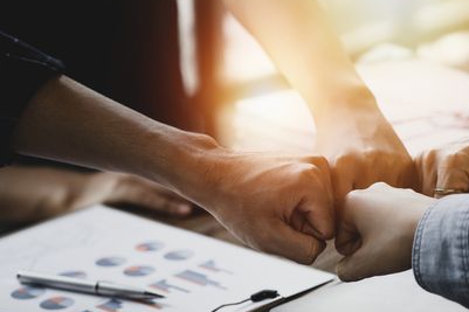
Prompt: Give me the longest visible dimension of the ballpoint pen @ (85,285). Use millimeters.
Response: 130

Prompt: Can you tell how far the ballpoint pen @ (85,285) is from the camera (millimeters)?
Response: 1151

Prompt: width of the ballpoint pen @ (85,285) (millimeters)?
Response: 10

